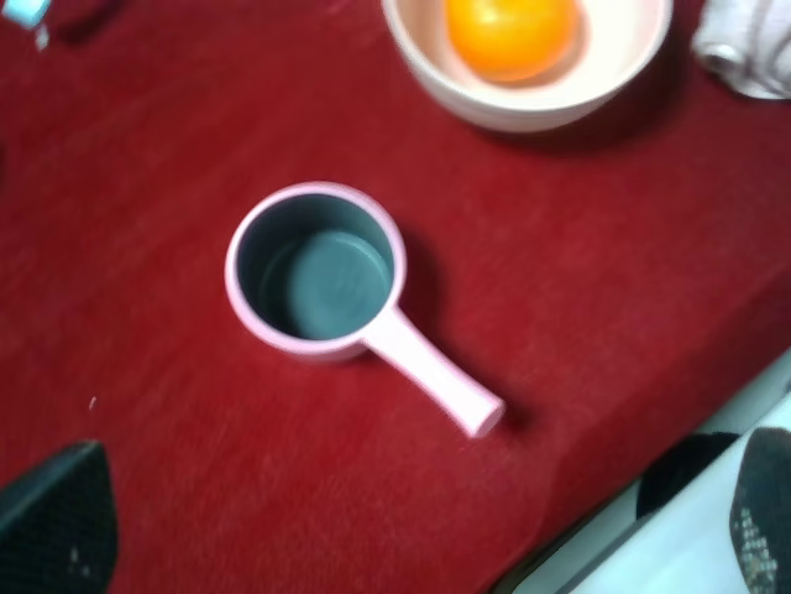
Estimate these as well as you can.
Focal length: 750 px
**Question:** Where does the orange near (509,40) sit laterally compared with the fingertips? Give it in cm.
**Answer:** 5.7 right

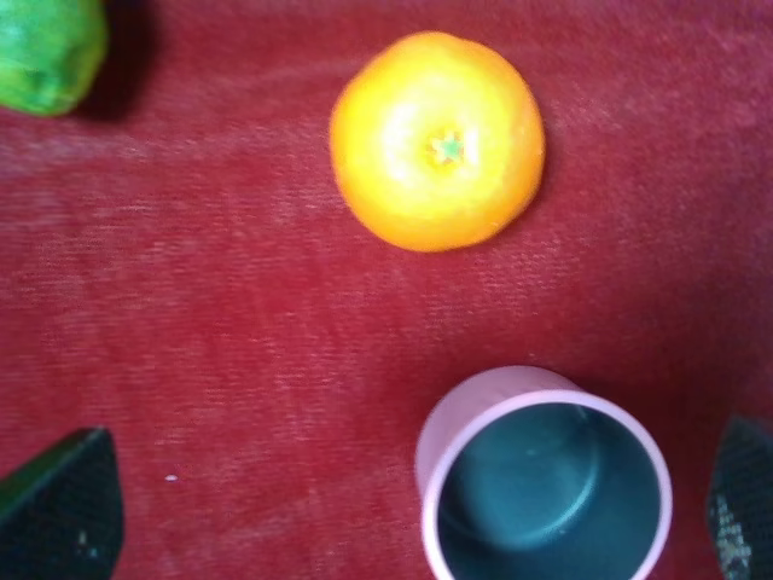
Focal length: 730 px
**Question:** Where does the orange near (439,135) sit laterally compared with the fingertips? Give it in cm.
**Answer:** 1.2 right

